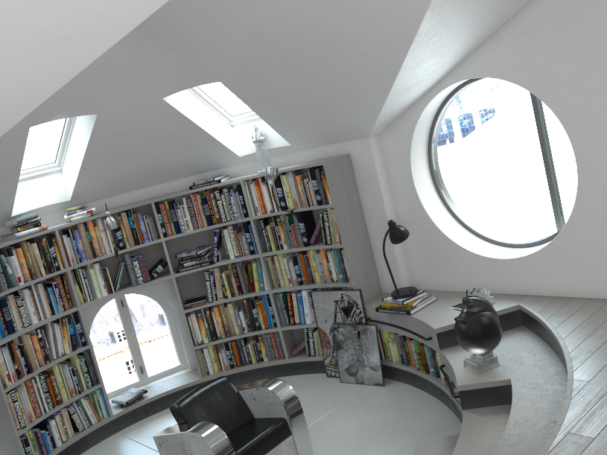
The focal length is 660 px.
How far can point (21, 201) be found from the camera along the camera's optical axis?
6.02 meters

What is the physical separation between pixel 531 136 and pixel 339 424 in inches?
814

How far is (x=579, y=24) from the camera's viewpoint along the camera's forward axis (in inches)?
173

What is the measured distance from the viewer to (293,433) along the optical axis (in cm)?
479

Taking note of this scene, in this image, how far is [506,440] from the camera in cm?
369

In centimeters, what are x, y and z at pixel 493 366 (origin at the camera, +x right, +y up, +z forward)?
(130, -95, 458)

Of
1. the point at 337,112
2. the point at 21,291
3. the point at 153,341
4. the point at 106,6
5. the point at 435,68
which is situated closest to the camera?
the point at 106,6

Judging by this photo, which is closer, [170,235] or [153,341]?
[170,235]

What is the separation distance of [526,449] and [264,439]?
1.82 metres

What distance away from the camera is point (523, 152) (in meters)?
24.1

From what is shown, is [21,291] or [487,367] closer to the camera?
[487,367]

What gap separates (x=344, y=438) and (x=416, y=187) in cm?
219

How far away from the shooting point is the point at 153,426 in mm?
6296

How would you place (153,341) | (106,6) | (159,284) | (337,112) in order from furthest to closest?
(153,341) > (159,284) > (337,112) > (106,6)

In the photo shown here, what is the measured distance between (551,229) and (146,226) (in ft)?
62.3

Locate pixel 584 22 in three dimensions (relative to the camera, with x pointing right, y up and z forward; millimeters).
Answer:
(1860, 1358, 4371)

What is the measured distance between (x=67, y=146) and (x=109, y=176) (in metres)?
0.49

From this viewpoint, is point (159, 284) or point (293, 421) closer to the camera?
point (293, 421)

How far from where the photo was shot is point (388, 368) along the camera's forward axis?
604 centimetres

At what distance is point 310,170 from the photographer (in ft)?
19.8

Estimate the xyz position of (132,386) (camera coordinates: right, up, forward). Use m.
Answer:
(-1.79, -1.66, 6.91)

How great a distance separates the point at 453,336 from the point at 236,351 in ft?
8.22

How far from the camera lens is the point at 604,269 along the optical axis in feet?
15.7
